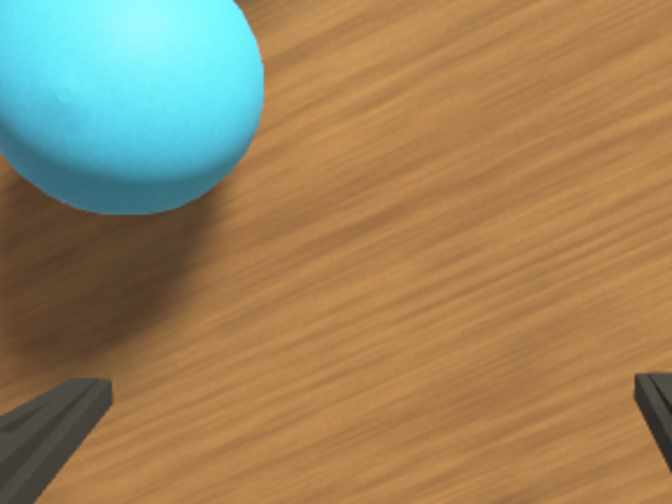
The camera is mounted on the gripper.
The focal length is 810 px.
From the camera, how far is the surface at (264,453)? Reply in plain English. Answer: About 7 in.
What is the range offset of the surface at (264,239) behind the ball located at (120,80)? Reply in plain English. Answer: 2 in behind.
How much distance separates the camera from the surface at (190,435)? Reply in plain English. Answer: That's 7 in.
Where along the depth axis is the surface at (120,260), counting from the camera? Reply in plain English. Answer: 7 in from the camera.
